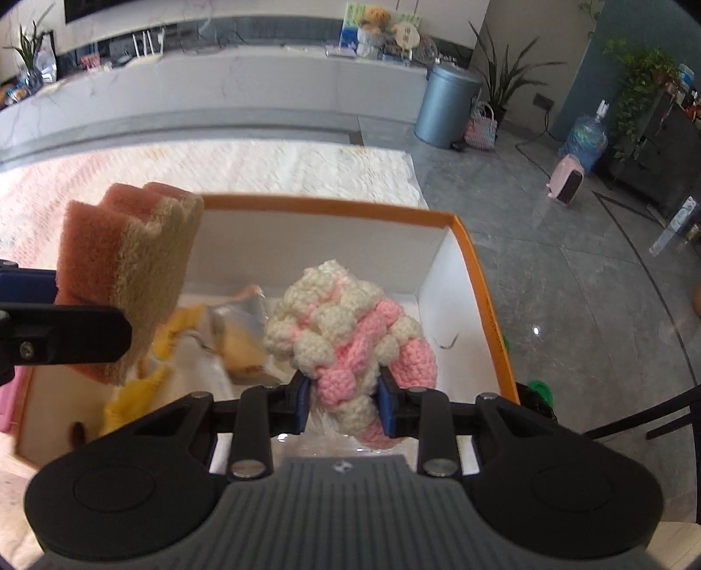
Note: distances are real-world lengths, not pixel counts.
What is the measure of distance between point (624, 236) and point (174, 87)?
2.58 meters

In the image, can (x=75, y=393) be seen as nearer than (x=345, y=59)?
Yes

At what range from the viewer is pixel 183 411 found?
0.07 metres

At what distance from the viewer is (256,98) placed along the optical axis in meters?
1.37

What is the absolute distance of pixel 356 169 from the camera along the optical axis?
1.529 feet

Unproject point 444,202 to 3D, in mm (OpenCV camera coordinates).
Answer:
(370, -356, 1170)

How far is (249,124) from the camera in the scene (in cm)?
133.8

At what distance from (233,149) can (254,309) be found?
1.040ft

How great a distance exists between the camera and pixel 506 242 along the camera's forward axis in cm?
108.8

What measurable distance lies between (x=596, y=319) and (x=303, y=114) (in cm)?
157.8

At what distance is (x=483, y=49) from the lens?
1314mm

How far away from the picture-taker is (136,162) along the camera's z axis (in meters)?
0.42

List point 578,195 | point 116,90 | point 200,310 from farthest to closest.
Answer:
point 578,195
point 116,90
point 200,310

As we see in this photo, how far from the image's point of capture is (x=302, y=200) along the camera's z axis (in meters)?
0.23

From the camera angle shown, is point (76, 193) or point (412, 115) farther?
point (412, 115)

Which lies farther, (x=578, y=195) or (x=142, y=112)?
(x=578, y=195)

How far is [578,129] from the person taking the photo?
1552mm

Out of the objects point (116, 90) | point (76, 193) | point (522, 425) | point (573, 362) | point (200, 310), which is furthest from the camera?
point (116, 90)

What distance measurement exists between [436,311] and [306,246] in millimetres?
124

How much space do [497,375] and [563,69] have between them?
7.450 feet

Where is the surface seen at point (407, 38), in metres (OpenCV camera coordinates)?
(0.307, -1.315, 1.272)

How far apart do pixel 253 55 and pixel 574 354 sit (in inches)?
69.88

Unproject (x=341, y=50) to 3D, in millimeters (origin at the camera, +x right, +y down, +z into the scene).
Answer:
(-29, -1241, 1317)
